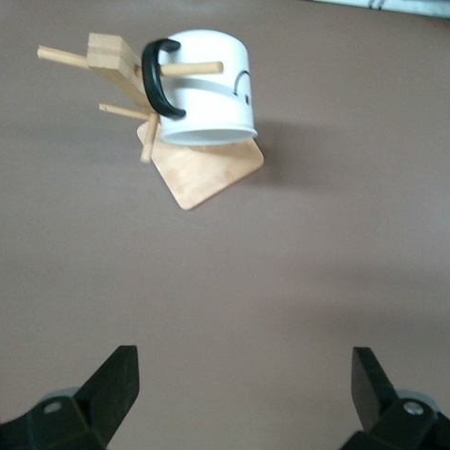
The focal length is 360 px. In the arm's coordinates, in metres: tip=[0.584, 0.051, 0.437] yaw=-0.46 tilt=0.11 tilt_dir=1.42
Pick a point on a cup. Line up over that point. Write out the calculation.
Cup: at (205, 110)
Spot straight below the gripper: (272, 271)
Offset right in the picture ≈ -0.046 m
Offset up in the picture ≈ 0.169 m
Picture right, in the arm's axes = (cos(yaw), sin(yaw)) = (cos(-0.46), sin(-0.46)) = (0.896, -0.444)
Picture up, in the arm's axes = (-sin(yaw), cos(yaw)) = (0.444, 0.896)
Move = offset right × picture right + offset up × picture up = -0.046 × (0.896, -0.444) + 0.169 × (0.444, 0.896) = (0.034, 0.172) m
Goal = tip + move = (0.584, 0.051) + (0.034, 0.172) = (0.618, 0.223) m
Length of the move = √(0.034² + 0.172²) = 0.175 m
Lined up before the move (within 0.02 m)? 0.175 ≥ 0.02, so no
